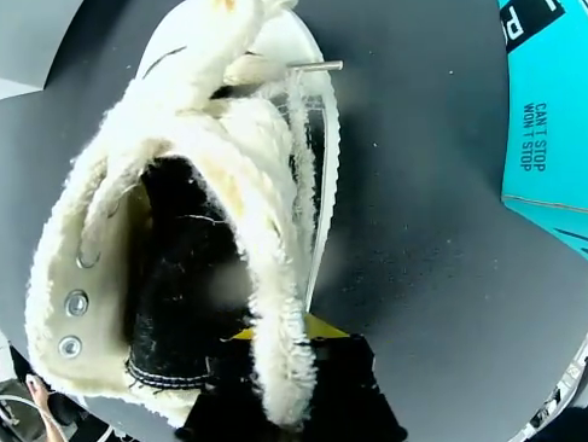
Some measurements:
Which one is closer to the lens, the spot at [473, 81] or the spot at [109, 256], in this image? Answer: spot at [109, 256]
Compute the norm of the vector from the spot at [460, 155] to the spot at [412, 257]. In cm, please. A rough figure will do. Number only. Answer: 7
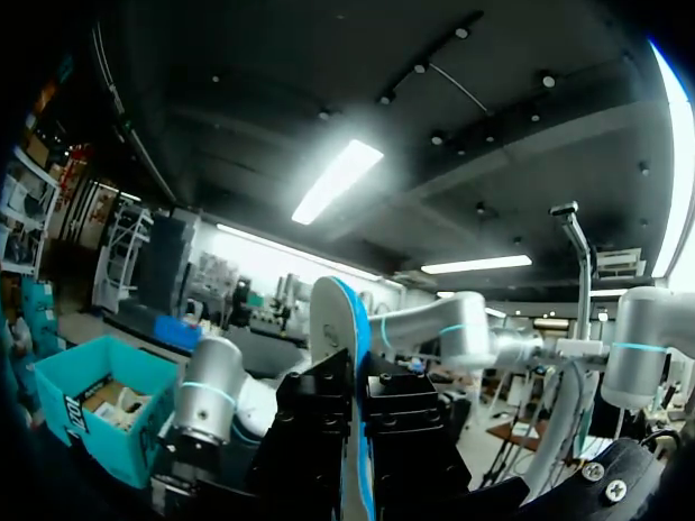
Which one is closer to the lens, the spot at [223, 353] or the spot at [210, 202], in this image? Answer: spot at [223, 353]
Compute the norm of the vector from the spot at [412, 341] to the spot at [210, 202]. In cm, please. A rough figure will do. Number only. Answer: 516
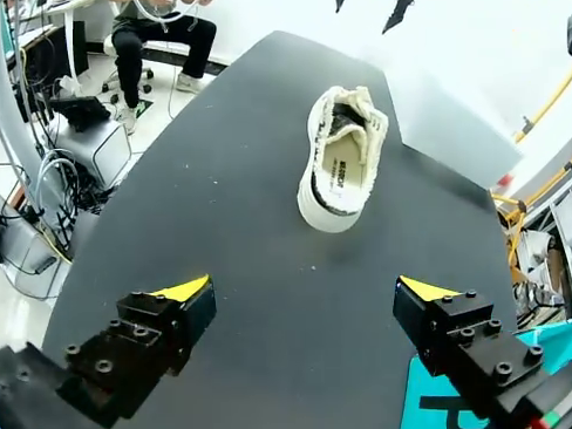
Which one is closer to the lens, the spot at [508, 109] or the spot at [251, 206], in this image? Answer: spot at [251, 206]
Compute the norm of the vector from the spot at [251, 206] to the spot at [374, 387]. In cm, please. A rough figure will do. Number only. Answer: 24
